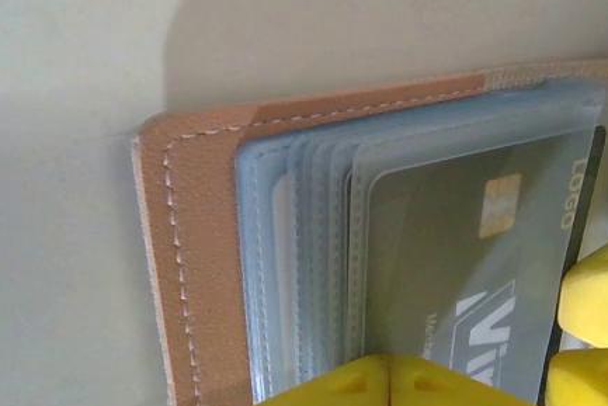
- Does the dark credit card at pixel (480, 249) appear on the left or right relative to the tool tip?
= right
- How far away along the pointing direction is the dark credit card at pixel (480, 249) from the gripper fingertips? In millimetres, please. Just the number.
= 16
